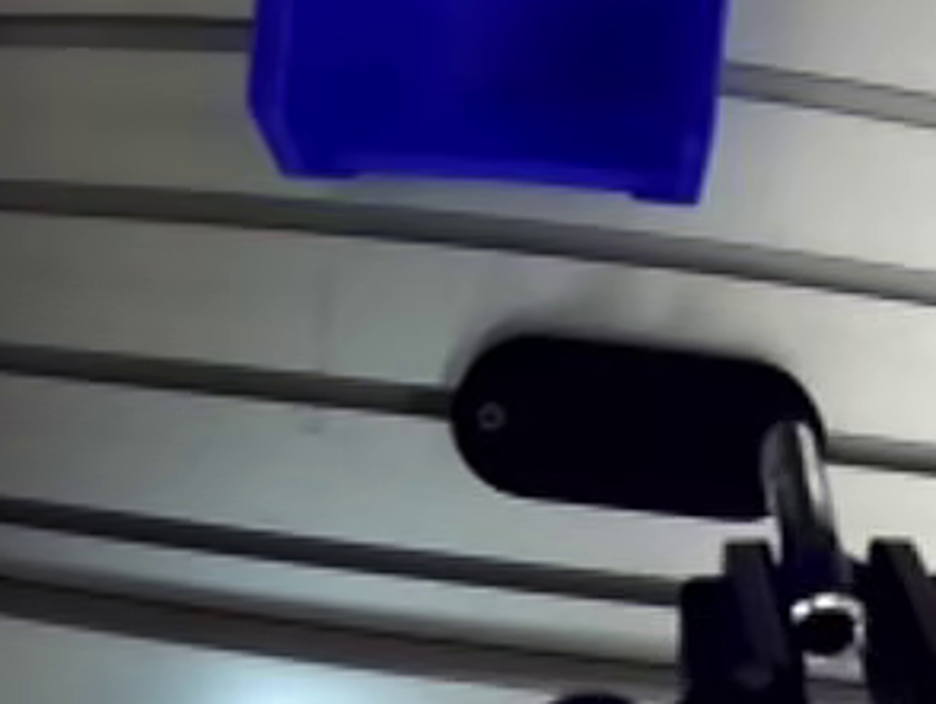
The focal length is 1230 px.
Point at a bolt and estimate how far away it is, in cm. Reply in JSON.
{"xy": [803, 501], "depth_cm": 19.0}
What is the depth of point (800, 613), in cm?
16.3
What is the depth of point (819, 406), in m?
0.35
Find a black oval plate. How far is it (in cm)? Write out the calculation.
Location: (600, 422)
Endpoints: (626, 507), (645, 346)
Size in the image = √((645 - 626)² + (507 - 346)²) = 162 px
Physical size ≈ 4.4 cm
Depth = focal length · physical size / size in the image = 1230 · 4.4 / 162 = 33.4 cm
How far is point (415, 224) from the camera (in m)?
0.34
